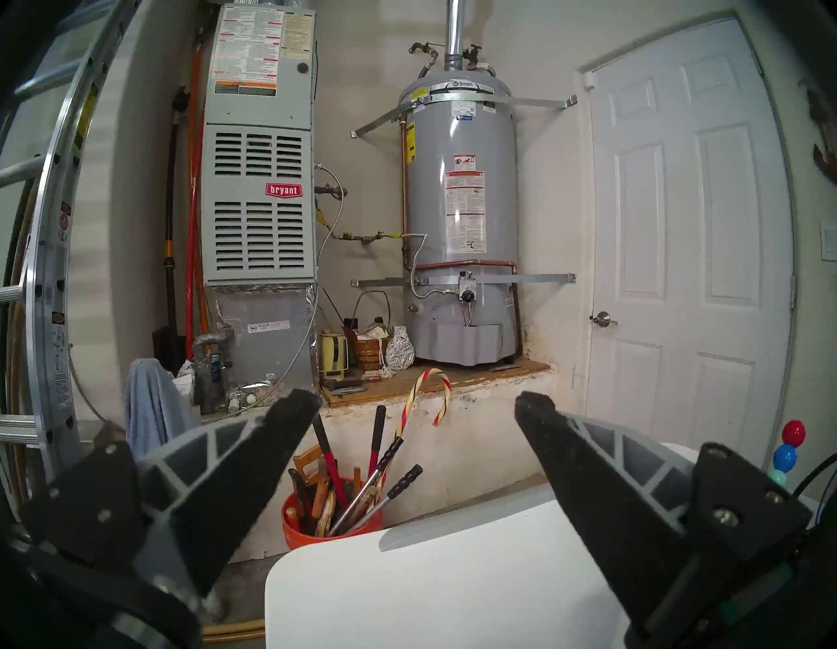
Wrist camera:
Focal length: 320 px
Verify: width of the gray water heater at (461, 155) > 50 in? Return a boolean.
False
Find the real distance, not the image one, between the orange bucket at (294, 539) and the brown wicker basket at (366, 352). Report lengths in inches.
32.1 in
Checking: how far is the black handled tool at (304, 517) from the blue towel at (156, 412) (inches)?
22.4 in
